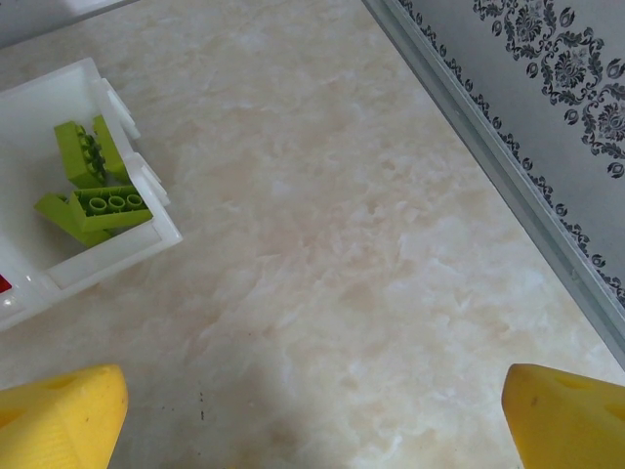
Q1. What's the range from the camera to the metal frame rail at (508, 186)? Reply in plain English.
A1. Estimated at 41.8 centimeters.

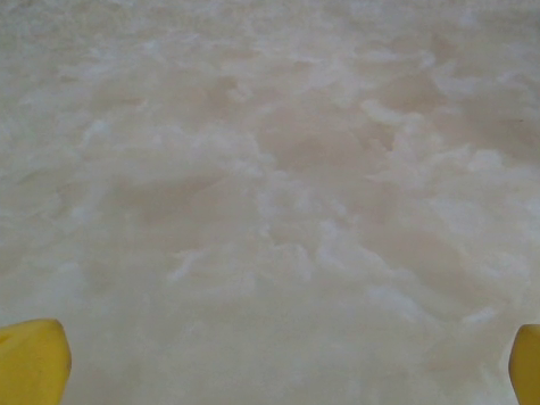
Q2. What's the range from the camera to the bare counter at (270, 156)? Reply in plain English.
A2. Estimated at 22.6 centimeters.

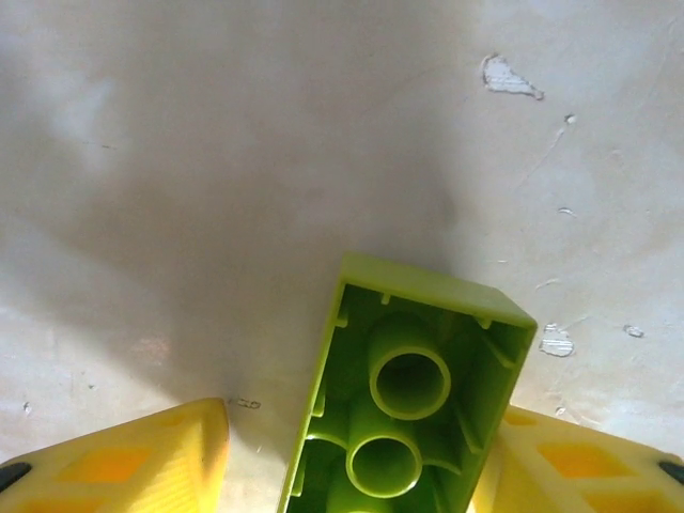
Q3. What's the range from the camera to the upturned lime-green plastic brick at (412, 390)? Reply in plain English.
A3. Estimated at 7.7 centimeters.

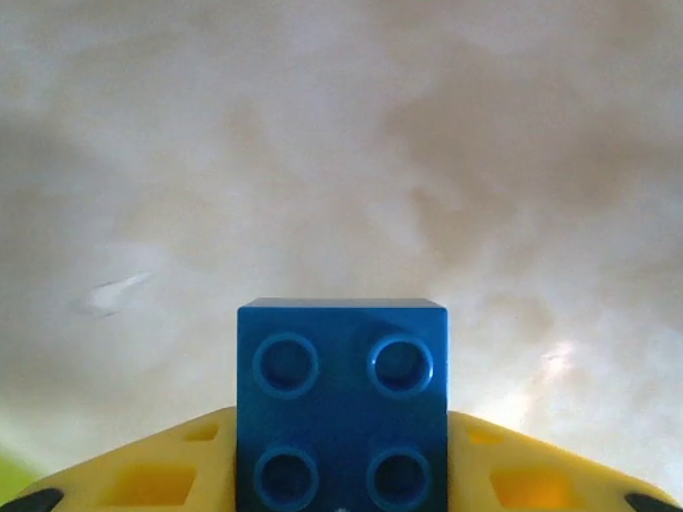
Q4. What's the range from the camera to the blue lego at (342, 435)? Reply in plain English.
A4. Estimated at 7.6 centimeters.

